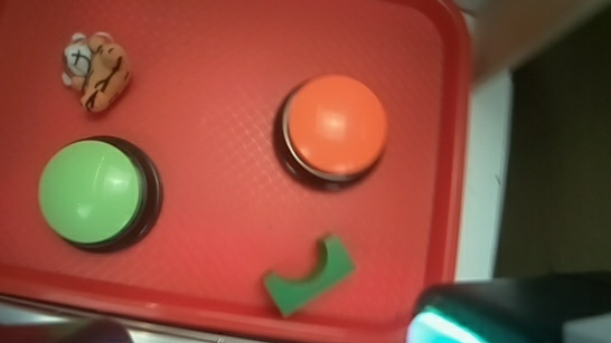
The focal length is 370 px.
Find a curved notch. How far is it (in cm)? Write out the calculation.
Location: (310, 276)
Edges: (272, 299), (347, 250)
Apparent span = sqrt((347 - 272)^2 + (299 - 250)^2) = 90 px
Actual span: about 6.6 cm
Depth = focal length * actual span / apparent span = 370 * 6.6 / 90 = 27.1 cm
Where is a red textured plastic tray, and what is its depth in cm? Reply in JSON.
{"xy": [218, 3], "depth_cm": 29.3}
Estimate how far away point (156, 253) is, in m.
0.275
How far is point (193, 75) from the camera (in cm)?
28.6
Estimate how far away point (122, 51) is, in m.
0.258
